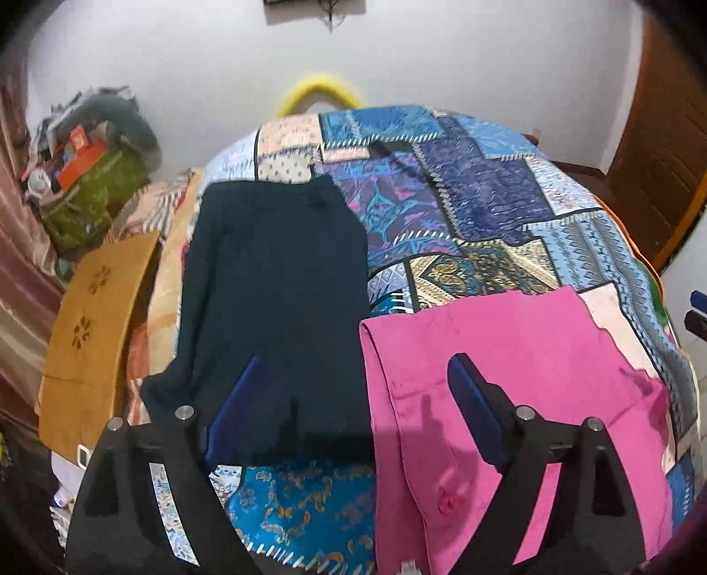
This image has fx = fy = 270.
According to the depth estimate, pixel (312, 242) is 27.0 centimeters from the camera.
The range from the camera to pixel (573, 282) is 29.5 centimeters.
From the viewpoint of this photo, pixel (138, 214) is 57.1 centimeters away.
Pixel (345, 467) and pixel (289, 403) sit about 7.0 centimeters from each other.
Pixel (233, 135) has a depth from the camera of 109.4 centimeters.
